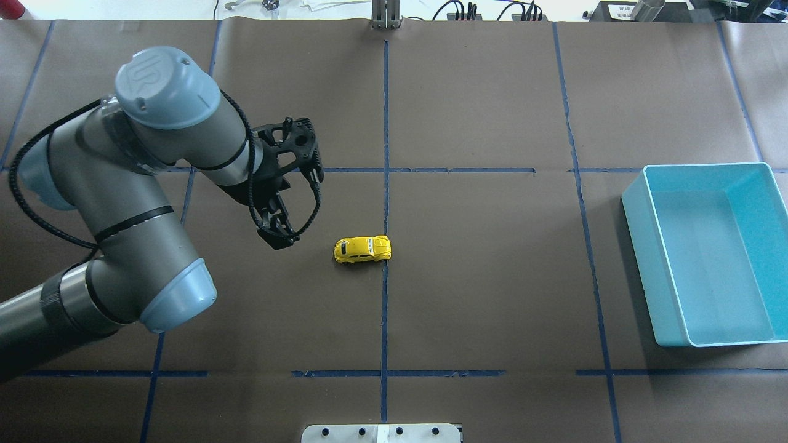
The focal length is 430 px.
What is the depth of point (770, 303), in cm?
79.5
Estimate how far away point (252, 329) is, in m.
0.784
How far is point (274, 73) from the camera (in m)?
0.982
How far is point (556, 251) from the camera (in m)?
0.840
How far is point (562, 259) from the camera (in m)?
0.831
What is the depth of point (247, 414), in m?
0.731
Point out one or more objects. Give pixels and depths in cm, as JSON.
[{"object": "aluminium frame post", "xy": [385, 14], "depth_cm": 99.0}, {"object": "turquoise plastic bin", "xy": [710, 240], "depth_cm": 83.9}, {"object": "red fire extinguisher", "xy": [9, 9], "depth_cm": 114.0}]
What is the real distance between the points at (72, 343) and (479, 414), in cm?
59.5
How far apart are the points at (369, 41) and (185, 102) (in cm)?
72.2
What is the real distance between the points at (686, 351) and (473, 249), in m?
0.414
